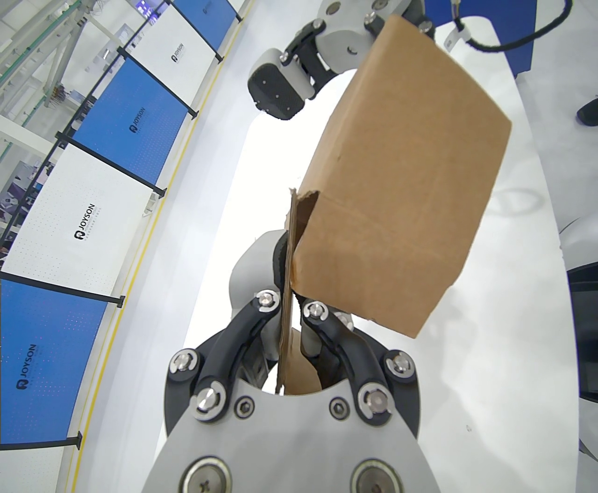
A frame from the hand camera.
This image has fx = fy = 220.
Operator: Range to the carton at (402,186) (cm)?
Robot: 9.5 centimetres
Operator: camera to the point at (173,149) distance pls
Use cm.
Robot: 281.1 centimetres
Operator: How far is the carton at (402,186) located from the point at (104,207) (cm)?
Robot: 289.5 centimetres
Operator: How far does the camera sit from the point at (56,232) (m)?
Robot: 1.891 metres
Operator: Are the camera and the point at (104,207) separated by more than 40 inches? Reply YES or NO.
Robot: YES
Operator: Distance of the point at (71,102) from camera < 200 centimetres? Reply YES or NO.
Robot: NO
